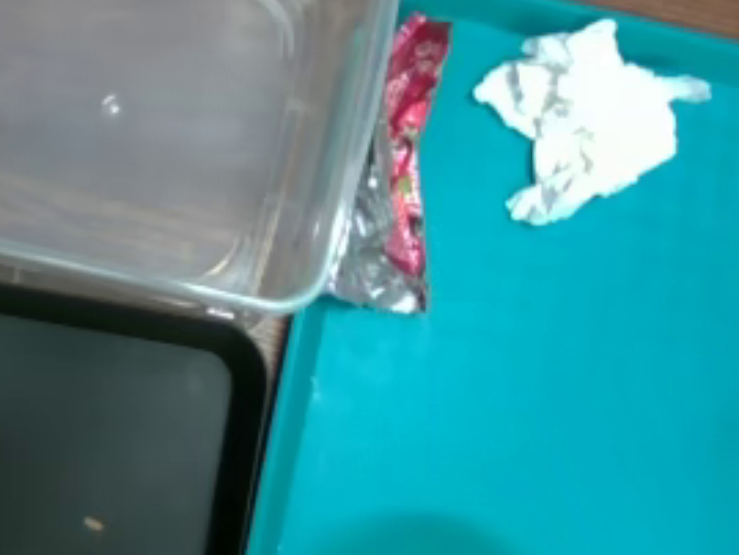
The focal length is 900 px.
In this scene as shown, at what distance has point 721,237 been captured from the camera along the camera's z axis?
0.479 meters

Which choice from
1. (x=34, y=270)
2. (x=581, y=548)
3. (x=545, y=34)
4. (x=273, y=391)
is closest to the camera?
(x=34, y=270)

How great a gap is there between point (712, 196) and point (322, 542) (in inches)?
10.04

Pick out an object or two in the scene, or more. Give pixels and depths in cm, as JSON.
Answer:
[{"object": "teal tray", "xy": [674, 397], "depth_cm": 46.0}]

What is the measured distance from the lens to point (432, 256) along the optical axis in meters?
0.438

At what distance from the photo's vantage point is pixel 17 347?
0.377 m

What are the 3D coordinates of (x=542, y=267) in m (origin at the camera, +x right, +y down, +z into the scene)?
(0.079, -0.004, 0.452)

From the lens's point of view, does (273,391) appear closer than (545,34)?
Yes

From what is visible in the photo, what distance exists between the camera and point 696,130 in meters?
0.484

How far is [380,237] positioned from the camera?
1.361 feet

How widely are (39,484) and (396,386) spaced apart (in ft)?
0.556

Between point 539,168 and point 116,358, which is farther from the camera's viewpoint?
point 539,168

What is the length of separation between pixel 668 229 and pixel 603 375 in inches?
3.12

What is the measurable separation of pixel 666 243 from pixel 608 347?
60 mm

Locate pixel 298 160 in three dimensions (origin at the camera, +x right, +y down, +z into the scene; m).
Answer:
(-0.034, -0.054, 0.421)

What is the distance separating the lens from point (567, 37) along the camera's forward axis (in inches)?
17.32

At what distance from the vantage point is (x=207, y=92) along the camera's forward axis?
16.53 inches

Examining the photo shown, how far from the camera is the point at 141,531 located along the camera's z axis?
14.96 inches
